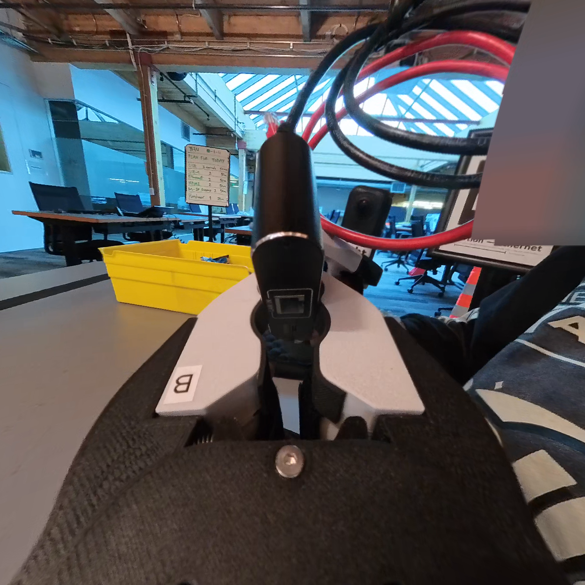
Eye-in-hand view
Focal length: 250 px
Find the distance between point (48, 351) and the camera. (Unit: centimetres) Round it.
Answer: Somewhere near 30 centimetres.
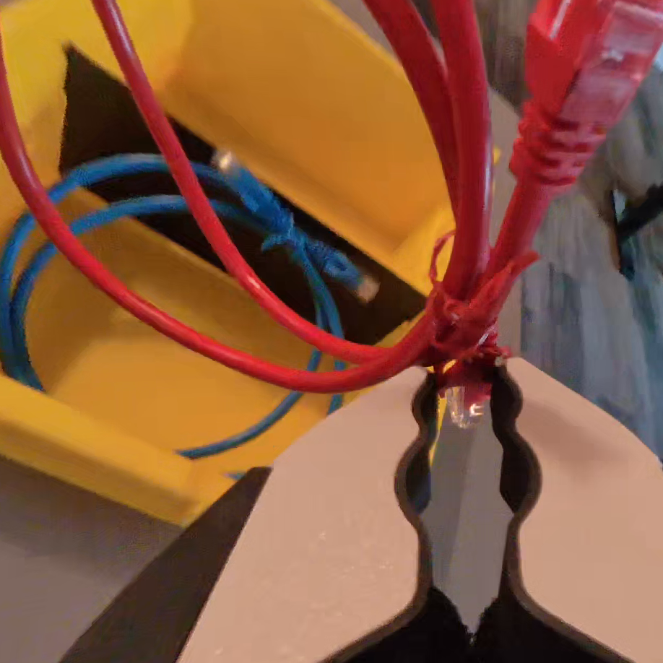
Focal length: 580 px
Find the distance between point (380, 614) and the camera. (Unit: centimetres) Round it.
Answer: Somewhere near 7 centimetres.
